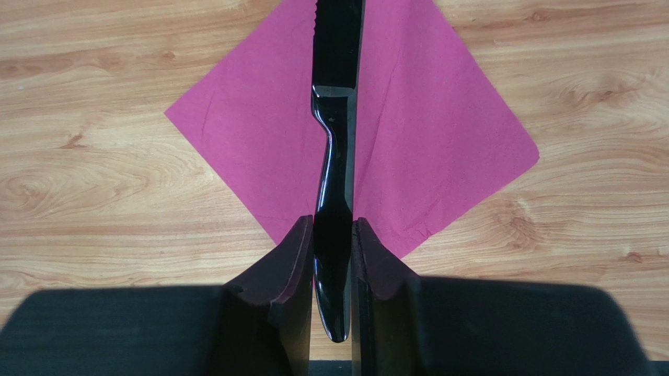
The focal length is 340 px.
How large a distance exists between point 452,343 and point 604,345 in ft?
0.044

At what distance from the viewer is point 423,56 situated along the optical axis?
23.4 centimetres

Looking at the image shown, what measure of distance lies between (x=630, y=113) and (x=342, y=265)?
0.234m

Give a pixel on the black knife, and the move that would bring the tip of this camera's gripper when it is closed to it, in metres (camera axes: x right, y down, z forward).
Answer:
(334, 157), offset (0.002, -0.029, -0.016)

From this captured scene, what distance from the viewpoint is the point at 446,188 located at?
0.816 feet

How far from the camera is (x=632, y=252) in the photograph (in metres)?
0.243

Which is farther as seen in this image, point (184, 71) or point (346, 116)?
point (184, 71)

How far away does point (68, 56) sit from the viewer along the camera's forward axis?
0.865 ft

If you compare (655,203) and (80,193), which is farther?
(80,193)

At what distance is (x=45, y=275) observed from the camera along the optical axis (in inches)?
12.01

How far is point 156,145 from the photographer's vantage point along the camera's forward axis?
26.9cm

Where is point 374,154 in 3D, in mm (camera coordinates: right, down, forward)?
(33, -24, 250)

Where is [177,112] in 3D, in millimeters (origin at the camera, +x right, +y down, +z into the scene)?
(-118, -58, 260)

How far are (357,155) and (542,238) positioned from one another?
0.494 ft

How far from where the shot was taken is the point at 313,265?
0.126m

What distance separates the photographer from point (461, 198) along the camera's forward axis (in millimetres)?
249

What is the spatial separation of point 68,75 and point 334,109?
258 mm

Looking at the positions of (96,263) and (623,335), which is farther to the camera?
(96,263)
